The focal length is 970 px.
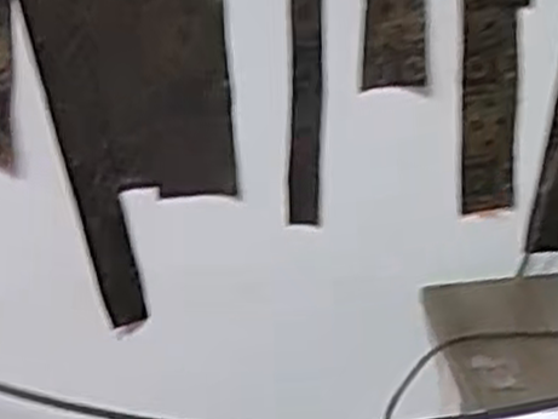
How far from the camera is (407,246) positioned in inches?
31.91

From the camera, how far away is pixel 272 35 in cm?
76.4

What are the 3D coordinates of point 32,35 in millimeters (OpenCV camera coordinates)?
(-177, -124, 695)

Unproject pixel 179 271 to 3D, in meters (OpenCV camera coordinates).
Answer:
(-0.084, 0.053, 0.811)

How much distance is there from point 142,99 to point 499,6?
0.266m

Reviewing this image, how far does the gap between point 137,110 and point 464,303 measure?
321mm

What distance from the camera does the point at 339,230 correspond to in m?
0.795

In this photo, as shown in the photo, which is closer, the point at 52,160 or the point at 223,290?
the point at 52,160

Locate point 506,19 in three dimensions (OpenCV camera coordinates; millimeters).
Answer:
(162, -134, 714)

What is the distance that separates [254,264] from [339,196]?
0.096m

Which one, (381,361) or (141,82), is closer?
(141,82)

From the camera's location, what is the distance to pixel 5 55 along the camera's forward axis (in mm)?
694

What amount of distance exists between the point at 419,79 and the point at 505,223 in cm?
15.5

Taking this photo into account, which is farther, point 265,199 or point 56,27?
point 265,199

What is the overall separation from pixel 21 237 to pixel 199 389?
20.1cm

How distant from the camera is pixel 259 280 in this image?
2.687ft

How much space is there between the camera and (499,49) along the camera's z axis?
72.3 centimetres

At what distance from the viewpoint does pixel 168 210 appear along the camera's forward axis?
775 mm

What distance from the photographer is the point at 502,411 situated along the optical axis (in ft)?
2.195

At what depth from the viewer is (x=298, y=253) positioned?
81.2cm

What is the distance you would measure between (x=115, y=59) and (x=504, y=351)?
36.1 cm
